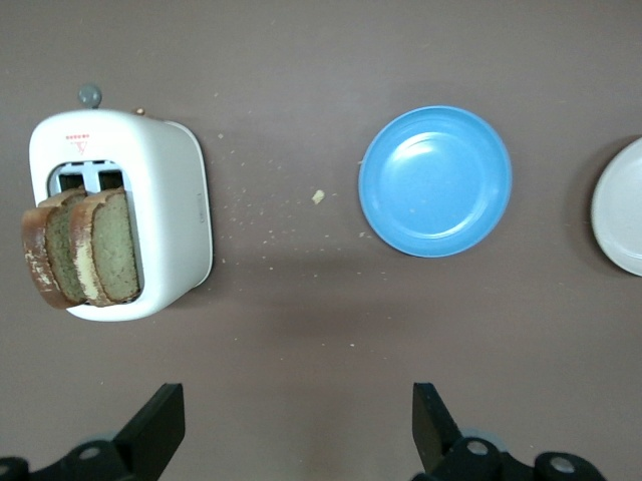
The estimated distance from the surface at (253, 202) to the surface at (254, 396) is 12 inches.
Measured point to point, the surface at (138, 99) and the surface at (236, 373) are 17 inches apart.
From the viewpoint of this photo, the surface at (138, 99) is 21 inches away.
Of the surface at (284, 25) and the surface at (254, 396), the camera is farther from the surface at (254, 396).
